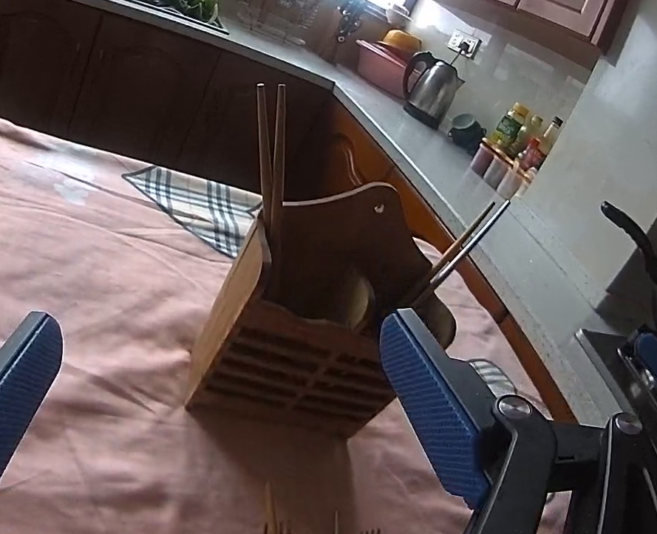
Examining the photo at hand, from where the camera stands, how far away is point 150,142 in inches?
49.34

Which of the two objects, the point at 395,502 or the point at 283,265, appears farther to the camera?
the point at 395,502

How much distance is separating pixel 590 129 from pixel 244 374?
978 mm

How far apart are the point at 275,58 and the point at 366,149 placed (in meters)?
0.395

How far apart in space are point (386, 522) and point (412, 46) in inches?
67.60

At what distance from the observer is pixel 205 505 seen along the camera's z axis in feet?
0.840

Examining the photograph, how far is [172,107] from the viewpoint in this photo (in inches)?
47.37

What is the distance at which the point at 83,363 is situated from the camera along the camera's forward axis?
279 millimetres

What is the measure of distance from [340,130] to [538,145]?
1.938 feet

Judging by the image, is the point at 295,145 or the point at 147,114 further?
the point at 295,145

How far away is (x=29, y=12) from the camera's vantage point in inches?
34.28

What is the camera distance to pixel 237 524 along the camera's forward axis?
0.845 feet

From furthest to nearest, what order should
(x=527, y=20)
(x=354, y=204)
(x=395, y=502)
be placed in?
(x=527, y=20)
(x=395, y=502)
(x=354, y=204)

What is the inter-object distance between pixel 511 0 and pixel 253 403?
4.080ft

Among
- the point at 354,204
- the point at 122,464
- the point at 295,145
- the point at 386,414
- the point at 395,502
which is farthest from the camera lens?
the point at 295,145

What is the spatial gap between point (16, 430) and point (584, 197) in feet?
3.487

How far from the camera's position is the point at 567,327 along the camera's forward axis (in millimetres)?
678

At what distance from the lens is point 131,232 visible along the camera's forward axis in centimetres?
40.9

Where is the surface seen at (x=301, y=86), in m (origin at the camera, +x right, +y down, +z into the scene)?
(-0.066, -0.529, 1.272)

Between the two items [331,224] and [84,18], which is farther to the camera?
[84,18]

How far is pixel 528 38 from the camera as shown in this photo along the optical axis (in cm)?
132.6

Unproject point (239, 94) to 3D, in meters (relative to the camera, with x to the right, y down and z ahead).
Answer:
(-0.248, -0.500, 1.239)

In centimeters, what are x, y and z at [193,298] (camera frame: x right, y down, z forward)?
(-11.7, 2.9, 38.9)
